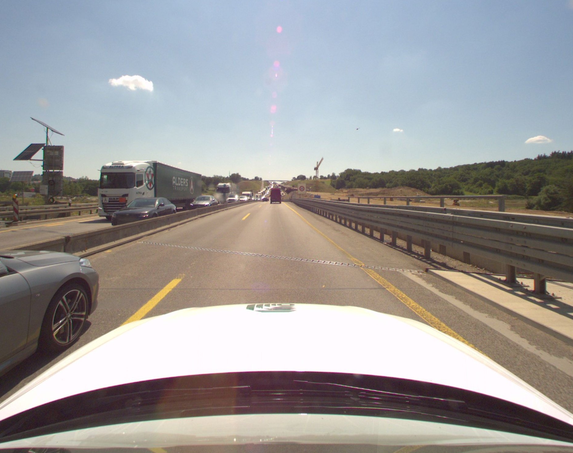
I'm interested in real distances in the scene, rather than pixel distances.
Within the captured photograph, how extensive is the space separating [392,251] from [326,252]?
180cm

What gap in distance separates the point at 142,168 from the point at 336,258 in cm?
1598

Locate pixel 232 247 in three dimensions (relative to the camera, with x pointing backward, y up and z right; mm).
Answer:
(-8697, -581, -1597)

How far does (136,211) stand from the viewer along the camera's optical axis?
12746 millimetres

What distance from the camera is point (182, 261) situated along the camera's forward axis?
6.73m

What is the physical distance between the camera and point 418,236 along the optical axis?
7.36 meters

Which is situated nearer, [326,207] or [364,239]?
[364,239]

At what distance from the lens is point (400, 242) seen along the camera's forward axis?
9.95 meters

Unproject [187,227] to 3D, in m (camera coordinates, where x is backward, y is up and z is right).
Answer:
(-13.43, -0.04, -4.58)

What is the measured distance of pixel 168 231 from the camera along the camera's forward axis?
1215cm

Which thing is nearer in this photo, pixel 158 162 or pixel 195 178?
pixel 158 162

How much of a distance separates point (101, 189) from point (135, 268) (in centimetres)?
1437

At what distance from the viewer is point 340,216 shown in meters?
16.5

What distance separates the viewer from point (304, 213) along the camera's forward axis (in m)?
22.7

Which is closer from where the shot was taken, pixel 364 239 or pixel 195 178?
pixel 364 239

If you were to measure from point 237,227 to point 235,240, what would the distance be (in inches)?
159

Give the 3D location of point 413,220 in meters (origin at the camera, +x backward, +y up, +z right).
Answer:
(-7.59, 0.18, 3.10)

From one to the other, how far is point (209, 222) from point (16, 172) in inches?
621

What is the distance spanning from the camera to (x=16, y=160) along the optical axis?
1702 cm

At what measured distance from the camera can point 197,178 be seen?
31776 millimetres

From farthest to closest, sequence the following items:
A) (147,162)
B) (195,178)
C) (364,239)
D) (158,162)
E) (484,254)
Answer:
1. (195,178)
2. (158,162)
3. (147,162)
4. (364,239)
5. (484,254)

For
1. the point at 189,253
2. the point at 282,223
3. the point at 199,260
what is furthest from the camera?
the point at 282,223

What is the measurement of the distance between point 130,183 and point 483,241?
20640mm
